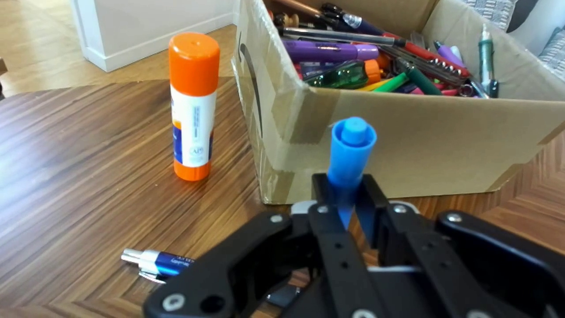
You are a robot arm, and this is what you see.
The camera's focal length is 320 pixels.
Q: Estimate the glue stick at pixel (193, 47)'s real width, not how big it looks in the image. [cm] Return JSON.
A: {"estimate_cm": 2.5}
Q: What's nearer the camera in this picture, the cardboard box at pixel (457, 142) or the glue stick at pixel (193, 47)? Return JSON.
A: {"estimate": "glue stick"}
